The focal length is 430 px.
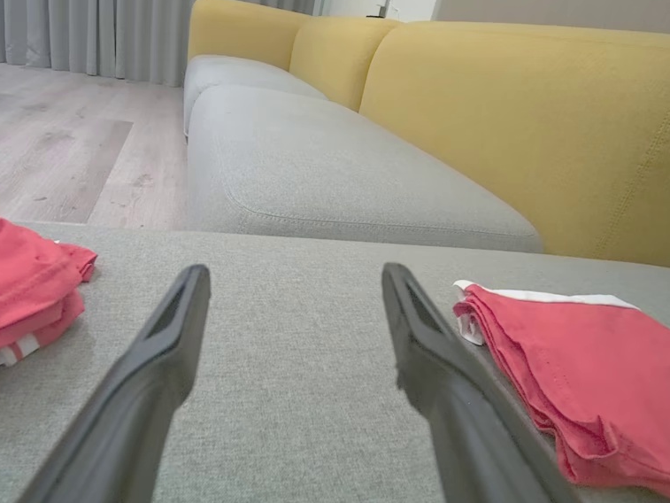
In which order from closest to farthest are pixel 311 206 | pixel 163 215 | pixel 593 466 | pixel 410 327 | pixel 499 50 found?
pixel 410 327 → pixel 593 466 → pixel 311 206 → pixel 499 50 → pixel 163 215

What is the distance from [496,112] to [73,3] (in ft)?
10.723

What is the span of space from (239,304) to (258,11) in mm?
2741

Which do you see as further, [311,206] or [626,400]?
[311,206]

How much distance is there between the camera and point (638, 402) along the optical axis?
244 mm

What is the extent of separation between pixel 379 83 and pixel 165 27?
8.030 ft

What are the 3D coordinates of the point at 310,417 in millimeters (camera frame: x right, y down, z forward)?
(-13, 85, 222)

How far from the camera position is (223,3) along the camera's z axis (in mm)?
2537

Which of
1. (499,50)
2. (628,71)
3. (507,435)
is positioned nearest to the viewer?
(507,435)

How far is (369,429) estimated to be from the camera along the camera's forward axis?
224 millimetres

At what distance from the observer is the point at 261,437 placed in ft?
0.673

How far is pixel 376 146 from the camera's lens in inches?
36.71

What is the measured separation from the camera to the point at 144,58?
3185 mm

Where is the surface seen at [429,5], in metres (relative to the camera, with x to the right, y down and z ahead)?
(0.395, -1.028, 1.816)

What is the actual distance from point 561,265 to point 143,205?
115.1 cm

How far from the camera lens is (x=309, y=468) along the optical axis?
19.7 centimetres

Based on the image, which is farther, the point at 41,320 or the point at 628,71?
the point at 628,71

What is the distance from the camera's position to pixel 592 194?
0.746 m

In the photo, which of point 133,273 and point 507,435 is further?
point 133,273

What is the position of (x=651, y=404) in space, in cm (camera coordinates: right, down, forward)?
(17.2, 8.3, 24.6)

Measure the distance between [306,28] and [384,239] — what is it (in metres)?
2.159

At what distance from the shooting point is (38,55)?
294.6 centimetres

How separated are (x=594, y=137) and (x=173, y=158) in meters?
1.474
